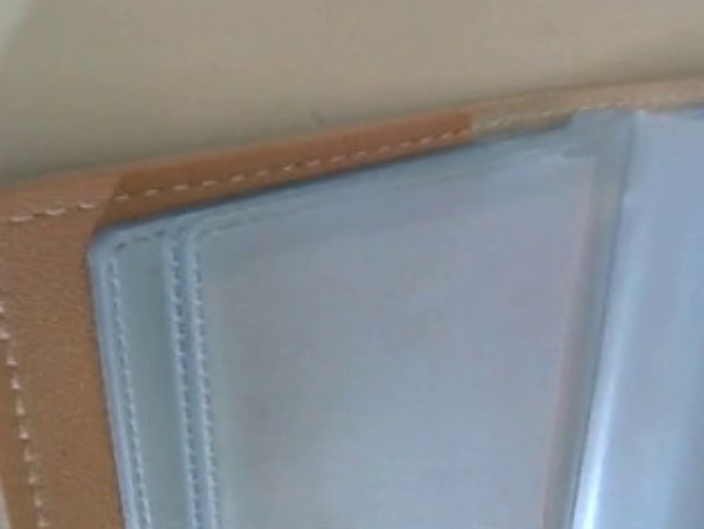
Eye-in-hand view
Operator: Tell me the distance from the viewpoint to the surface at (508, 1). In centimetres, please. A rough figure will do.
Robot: 10 centimetres, roughly.
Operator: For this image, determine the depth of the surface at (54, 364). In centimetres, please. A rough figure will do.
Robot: 9 centimetres.
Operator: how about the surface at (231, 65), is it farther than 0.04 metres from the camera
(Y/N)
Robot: Y.
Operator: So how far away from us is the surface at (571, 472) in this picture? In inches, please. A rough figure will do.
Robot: I'd say 5 inches.
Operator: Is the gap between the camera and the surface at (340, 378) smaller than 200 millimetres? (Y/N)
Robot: Y.
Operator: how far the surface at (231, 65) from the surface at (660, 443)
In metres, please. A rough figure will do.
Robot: Around 0.10 metres, point to point.
